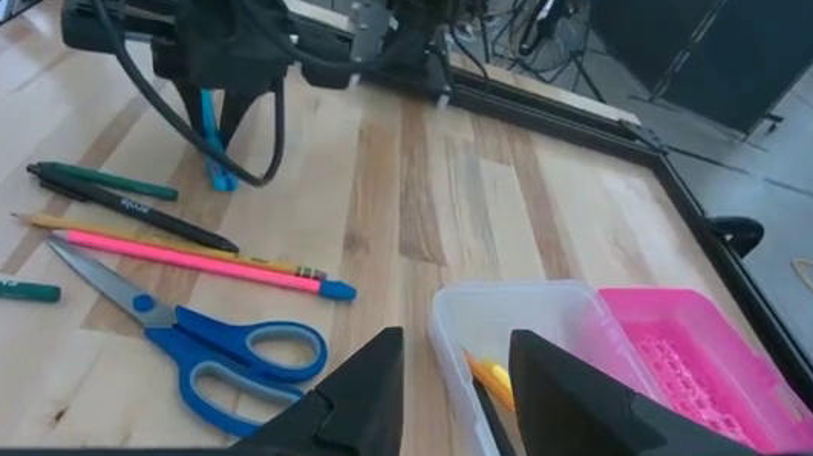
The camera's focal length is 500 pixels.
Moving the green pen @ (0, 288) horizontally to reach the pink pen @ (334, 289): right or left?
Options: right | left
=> right
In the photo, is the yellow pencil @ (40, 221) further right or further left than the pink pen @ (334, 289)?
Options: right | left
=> left
